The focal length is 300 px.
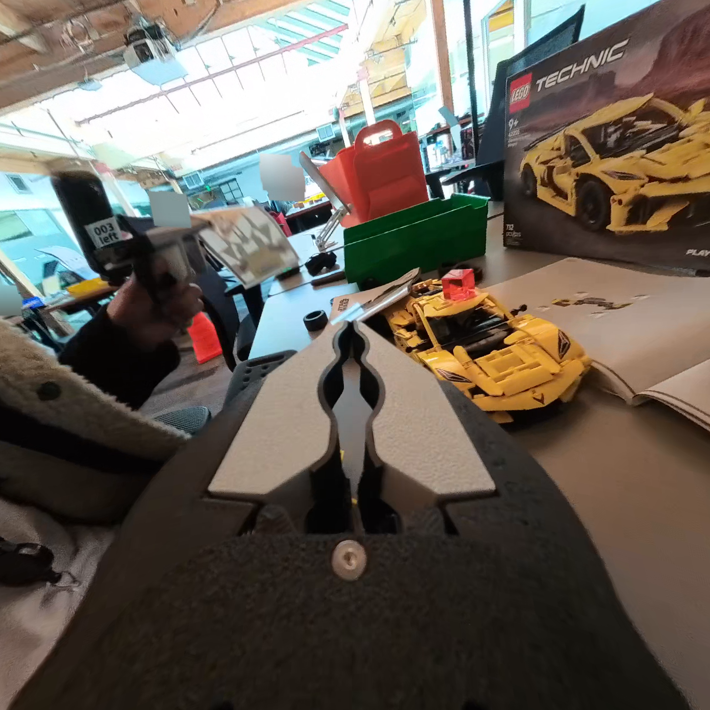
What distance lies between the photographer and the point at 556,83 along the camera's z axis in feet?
1.333

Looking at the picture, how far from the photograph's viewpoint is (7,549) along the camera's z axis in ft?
0.686

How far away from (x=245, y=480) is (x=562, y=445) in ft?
0.783

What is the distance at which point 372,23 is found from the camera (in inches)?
186.91

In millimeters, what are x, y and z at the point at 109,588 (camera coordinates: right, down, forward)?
(-41, 39, 50)

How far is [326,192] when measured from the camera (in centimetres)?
108.7

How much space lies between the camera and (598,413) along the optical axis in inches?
9.20

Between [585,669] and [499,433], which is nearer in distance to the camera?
[585,669]

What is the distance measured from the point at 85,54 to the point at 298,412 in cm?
593.3

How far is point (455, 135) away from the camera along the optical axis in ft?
10.383

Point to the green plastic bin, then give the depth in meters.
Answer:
(415, 234), 0.562 meters

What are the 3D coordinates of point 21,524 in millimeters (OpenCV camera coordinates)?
(-261, 133, 233)

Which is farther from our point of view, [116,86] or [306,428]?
[116,86]

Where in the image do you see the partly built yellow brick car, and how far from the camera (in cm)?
[488,353], 28.2 cm

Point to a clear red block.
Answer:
(457,283)

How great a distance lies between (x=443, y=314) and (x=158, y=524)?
0.285 m

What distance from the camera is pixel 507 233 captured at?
22.41 inches

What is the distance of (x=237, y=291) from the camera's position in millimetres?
1032

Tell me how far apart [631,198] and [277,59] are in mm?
6812

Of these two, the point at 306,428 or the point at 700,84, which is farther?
the point at 700,84
